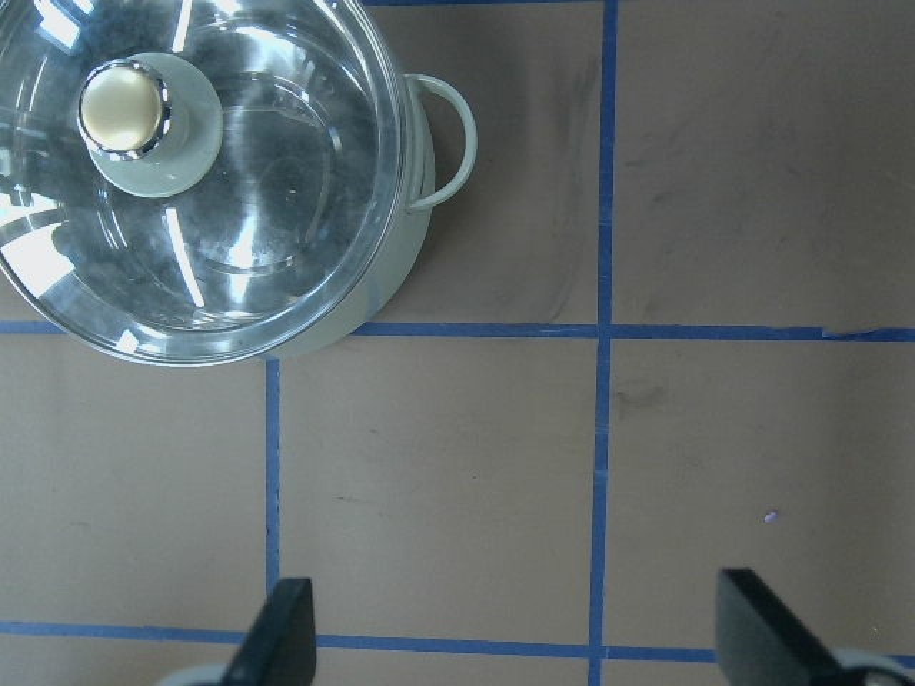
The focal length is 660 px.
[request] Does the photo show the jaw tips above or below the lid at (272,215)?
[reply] below
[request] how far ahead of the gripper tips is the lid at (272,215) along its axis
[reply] 284 mm
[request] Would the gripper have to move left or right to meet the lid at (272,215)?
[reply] left
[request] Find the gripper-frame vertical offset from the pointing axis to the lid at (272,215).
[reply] up: 116 mm
